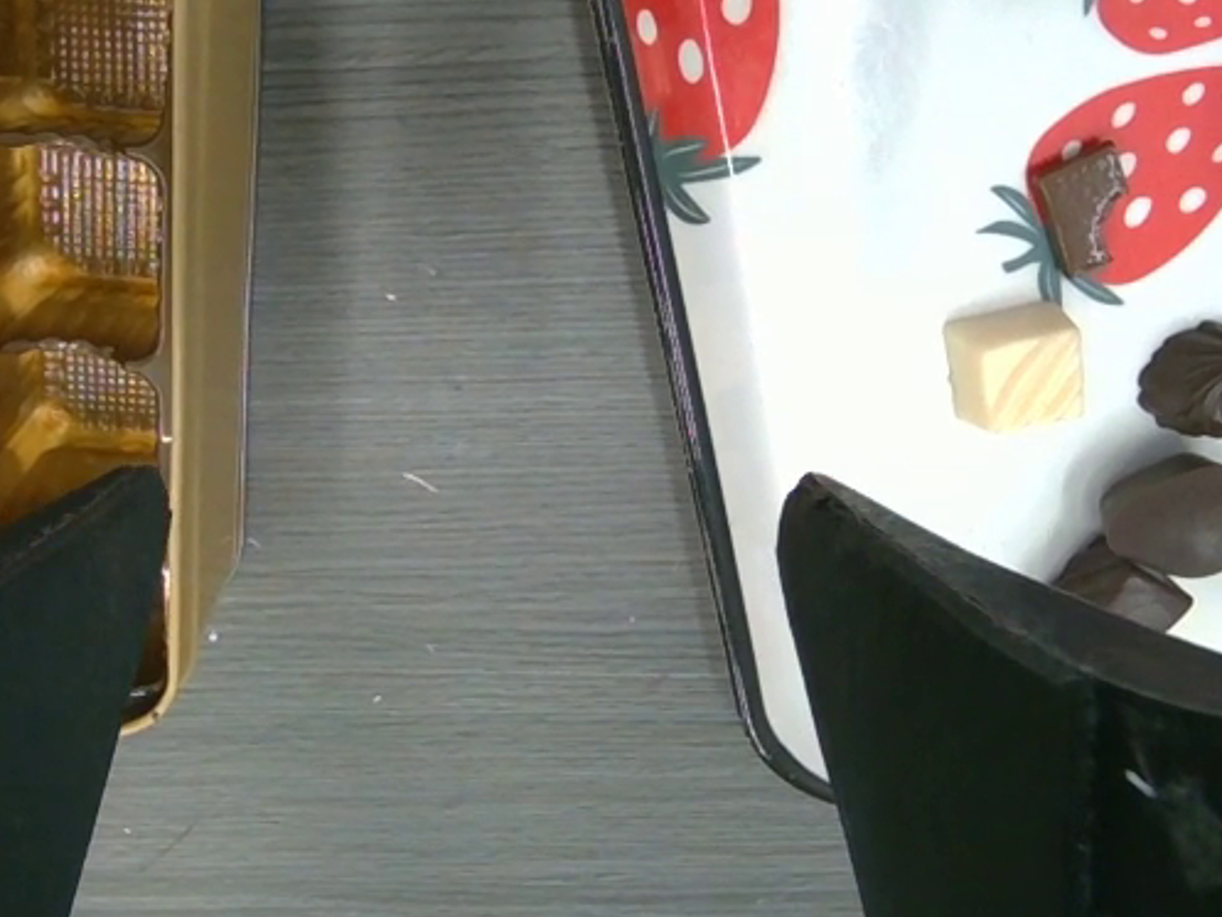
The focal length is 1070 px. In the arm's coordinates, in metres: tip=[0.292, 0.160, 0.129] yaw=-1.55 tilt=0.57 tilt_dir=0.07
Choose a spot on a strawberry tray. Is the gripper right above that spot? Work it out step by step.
Strawberry tray: pixel (854, 82)
Spot straight below the gripper: (486, 294)
Offset right in the image: about 0.083 m
Offset up in the image: about 0.051 m
Image right, in the arm's axes = (cos(yaw), sin(yaw)) = (cos(-1.55), sin(-1.55)) = (0.021, -1.000)
Image up, in the arm's axes = (-sin(yaw), cos(yaw)) = (1.000, 0.021)
Move = offset right * image right + offset up * image up = 0.083 * (0.021, -1.000) + 0.051 * (1.000, 0.021) = (0.053, -0.082) m
Goal = tip + move = (0.292, 0.160) + (0.053, -0.082) = (0.345, 0.078) m
Length of the move = sqrt(0.053^2 + (-0.082)^2) = 0.098 m
Lined up (within 0.02 m)? 0.098 >= 0.02, so no
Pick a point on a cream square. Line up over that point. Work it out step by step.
Cream square: pixel (1014, 350)
Spot straight below the gripper: (486, 294)
Offset right in the image: about 0.122 m
Offset up in the image: about -0.009 m
Image right, in the arm's axes = (cos(yaw), sin(yaw)) = (cos(-1.55), sin(-1.55)) = (0.021, -1.000)
Image up, in the arm's axes = (-sin(yaw), cos(yaw)) = (1.000, 0.021)
Move = offset right * image right + offset up * image up = 0.122 * (0.021, -1.000) + (-0.009) * (1.000, 0.021) = (-0.006, -0.122) m
Goal = tip + move = (0.292, 0.160) + (-0.006, -0.122) = (0.286, 0.038) m
Length of the move = sqrt((-0.006)^2 + (-0.122)^2) = 0.122 m
Lined up before moving (within 0.02 m)? 0.122 >= 0.02, so no
